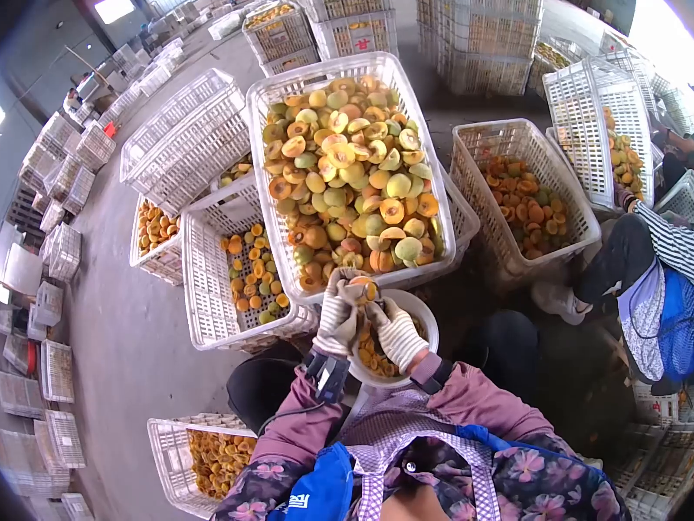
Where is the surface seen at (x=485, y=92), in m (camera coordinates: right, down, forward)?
(0.791, -0.979, 1.156)

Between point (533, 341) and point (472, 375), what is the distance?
22.0cm

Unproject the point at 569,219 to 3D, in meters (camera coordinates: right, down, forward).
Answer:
(0.757, -0.145, 0.663)

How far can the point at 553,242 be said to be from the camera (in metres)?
0.699

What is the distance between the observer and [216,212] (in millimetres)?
917

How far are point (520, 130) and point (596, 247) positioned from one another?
0.511 m

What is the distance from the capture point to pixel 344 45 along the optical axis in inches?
34.13

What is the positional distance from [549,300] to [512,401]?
0.628 meters

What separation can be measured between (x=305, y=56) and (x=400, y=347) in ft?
5.524

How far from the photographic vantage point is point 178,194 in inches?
32.92

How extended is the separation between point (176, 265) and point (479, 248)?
4.090ft

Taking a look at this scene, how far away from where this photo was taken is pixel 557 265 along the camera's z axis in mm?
681

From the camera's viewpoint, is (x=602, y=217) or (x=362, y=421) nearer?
(x=362, y=421)

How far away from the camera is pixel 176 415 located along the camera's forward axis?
0.886 metres

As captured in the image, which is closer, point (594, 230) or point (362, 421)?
point (362, 421)

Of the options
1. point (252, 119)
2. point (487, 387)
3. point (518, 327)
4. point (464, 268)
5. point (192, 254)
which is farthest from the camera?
point (464, 268)

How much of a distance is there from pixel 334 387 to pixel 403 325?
0.462 feet

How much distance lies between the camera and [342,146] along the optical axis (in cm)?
46.1

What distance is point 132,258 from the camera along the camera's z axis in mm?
894

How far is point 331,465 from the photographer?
0.250m

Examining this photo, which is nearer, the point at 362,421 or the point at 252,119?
the point at 362,421

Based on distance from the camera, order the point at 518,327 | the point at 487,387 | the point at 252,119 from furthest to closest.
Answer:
1. the point at 252,119
2. the point at 518,327
3. the point at 487,387

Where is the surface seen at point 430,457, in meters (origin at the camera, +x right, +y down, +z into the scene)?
(0.096, 0.228, 0.235)
